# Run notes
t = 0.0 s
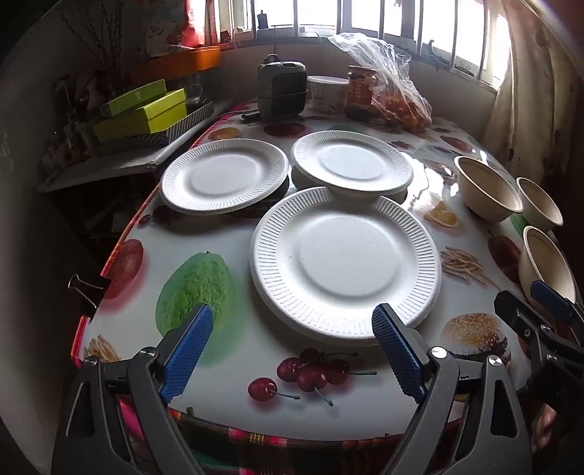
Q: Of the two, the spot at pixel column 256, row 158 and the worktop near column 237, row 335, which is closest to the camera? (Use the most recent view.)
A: Looks like the worktop near column 237, row 335.
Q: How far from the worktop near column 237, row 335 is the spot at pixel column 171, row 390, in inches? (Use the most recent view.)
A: roughly 3.9 inches
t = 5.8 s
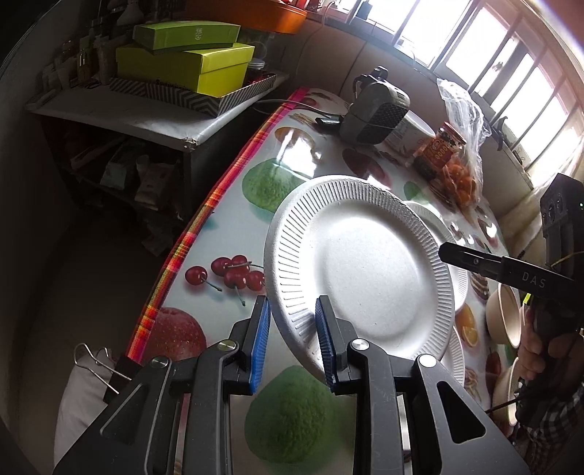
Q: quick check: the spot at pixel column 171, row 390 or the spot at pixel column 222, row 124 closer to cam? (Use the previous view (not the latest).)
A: Pretty sure it's the spot at pixel column 171, row 390.
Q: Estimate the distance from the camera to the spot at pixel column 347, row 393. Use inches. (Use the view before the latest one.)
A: Approximately 4.9 inches.
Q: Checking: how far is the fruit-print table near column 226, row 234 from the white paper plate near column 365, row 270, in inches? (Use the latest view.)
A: Roughly 5.0 inches.
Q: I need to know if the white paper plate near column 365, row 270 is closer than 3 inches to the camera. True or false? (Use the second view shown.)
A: false
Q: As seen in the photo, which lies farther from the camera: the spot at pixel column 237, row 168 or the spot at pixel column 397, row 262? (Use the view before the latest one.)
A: The farther one is the spot at pixel column 237, row 168.
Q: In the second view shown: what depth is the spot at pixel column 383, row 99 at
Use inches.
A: 10.6 inches, roughly.
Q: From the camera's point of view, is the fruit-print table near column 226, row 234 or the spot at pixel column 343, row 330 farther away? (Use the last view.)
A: The fruit-print table near column 226, row 234, it's more distant.
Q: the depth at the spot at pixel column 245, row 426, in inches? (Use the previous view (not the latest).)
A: Somewhere near 4.4 inches.
